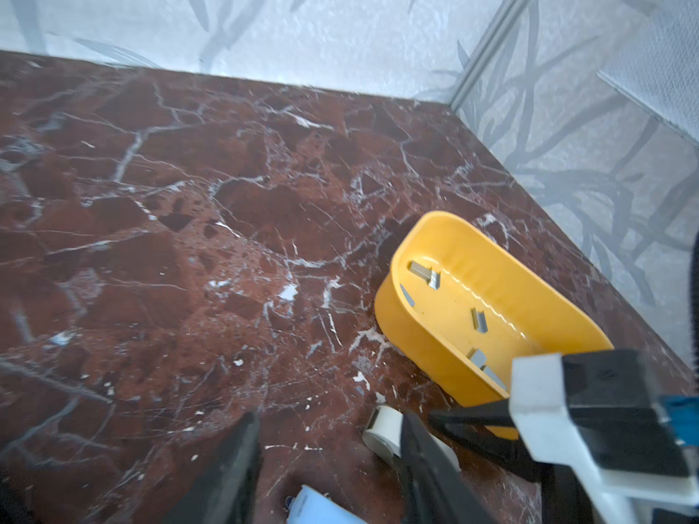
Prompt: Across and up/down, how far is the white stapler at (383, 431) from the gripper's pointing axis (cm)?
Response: The sideways and vertical offset from the gripper's axis to the white stapler at (383, 431) is 4.3 cm right and 12.1 cm down.

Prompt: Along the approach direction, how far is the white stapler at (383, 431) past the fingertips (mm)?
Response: The axial distance from the jaws to the white stapler at (383, 431) is 84 mm.

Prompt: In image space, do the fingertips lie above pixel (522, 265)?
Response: No.

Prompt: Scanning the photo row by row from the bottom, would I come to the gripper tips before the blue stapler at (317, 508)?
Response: No.

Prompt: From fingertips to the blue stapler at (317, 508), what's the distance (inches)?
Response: The distance separating the blue stapler at (317, 508) from the fingertips is 5.0 in.

